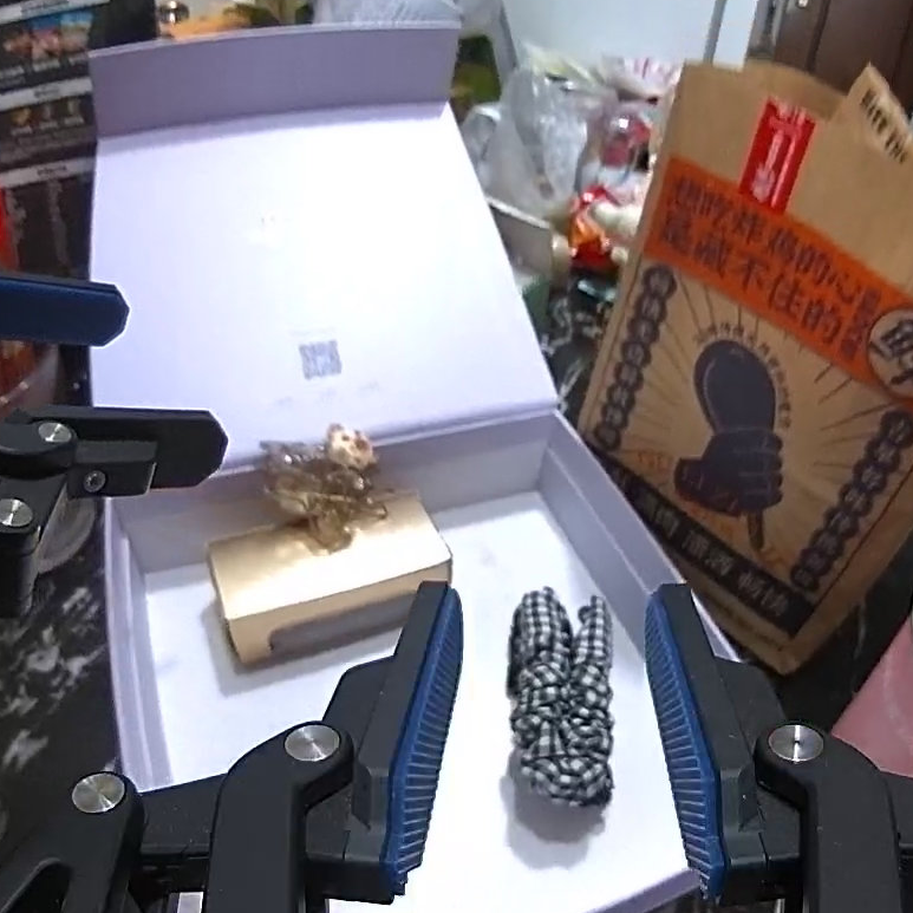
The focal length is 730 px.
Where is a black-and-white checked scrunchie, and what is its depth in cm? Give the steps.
Pixel: (563, 686)
Opposite edges: (510, 698), (612, 698)
Size in pixels = 612 - 510 = 102 px
True size ≈ 3.7 cm
Distance from the camera = focal length · true size / size in pixels = 730 · 3.7 / 102 = 26.5 cm
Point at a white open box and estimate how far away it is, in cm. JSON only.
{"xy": [450, 865], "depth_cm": 23.2}
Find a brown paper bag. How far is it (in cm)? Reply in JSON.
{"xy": [806, 362], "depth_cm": 26.2}
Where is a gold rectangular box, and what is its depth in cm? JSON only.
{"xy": [321, 580], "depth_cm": 28.1}
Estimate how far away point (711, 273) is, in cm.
27.7
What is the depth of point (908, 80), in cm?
318.2
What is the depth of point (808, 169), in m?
0.232
